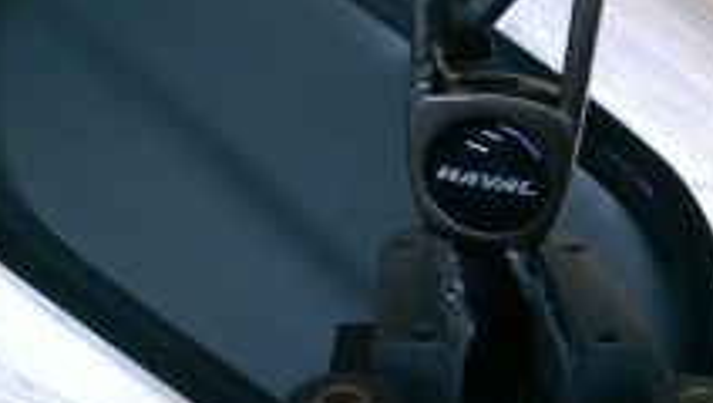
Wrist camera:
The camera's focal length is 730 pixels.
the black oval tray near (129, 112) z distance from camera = 0.272 m
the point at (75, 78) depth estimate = 0.275 m
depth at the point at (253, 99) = 0.270 m
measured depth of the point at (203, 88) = 0.271 m
